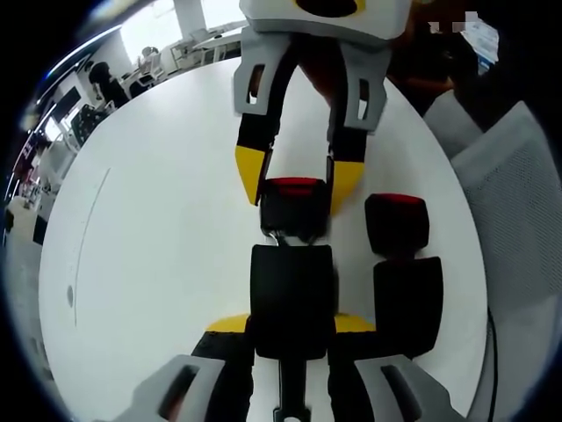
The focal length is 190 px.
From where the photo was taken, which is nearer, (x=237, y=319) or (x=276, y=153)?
(x=237, y=319)

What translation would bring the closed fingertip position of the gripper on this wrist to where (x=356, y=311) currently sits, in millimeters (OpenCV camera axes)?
(45, 6, 6)

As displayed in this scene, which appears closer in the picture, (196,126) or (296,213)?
(296,213)

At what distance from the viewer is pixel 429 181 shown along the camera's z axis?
16.3cm

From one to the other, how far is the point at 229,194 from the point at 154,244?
0.304ft

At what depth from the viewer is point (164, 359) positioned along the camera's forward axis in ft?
0.346

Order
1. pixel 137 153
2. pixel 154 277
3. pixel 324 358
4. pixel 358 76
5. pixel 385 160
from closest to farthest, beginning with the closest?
pixel 358 76 < pixel 324 358 < pixel 154 277 < pixel 385 160 < pixel 137 153

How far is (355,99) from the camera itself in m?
0.090

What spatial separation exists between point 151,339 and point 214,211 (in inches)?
5.59

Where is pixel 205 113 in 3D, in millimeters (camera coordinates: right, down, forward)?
(-130, -169, 227)

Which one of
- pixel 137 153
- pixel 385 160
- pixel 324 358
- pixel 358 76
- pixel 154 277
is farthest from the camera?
pixel 137 153

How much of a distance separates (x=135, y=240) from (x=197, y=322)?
0.116 meters

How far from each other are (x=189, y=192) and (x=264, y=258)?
11.9 centimetres

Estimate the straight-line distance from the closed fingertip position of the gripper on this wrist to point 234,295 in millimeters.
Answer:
48

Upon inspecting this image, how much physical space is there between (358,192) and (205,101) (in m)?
0.289

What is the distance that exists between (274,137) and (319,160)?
73 millimetres

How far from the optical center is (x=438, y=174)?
167 mm

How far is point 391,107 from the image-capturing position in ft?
0.719

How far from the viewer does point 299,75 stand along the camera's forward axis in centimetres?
26.5

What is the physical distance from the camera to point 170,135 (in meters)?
0.214

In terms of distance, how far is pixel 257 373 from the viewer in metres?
0.105

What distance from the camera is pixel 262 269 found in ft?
0.343

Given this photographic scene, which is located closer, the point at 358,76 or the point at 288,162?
the point at 358,76

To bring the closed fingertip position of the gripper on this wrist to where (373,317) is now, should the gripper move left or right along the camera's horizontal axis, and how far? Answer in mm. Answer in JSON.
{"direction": "right", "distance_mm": 60}

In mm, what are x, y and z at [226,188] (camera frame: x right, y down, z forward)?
(-60, -34, 167)

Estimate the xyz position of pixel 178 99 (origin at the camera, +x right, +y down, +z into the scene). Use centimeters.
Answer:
(-23.0, -25.8, 26.9)

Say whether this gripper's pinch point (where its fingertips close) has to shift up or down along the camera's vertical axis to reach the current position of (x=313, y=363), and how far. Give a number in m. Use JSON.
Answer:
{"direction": "down", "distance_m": 0.043}
